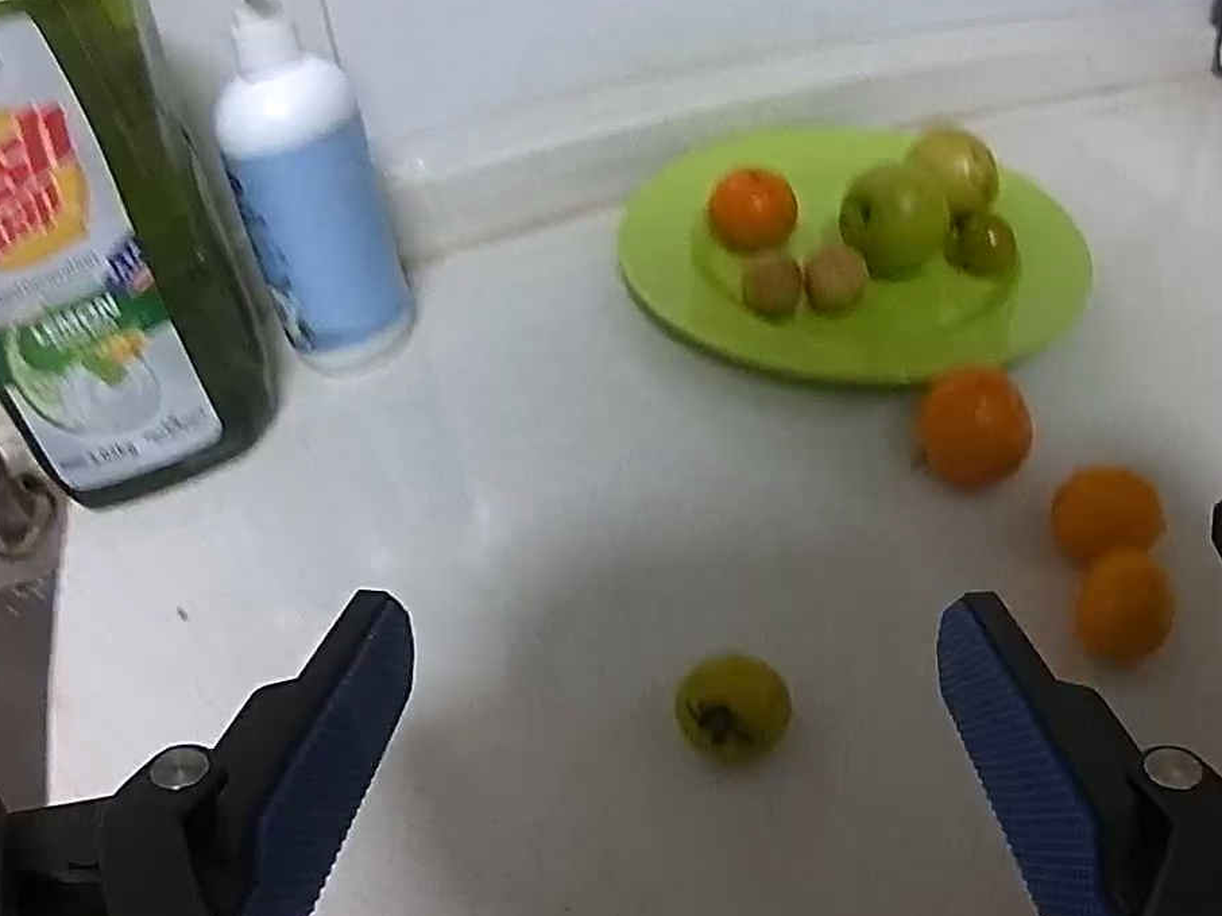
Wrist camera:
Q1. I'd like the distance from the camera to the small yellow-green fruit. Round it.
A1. 0.19 m.

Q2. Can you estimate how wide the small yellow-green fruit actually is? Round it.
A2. 0.03 m.

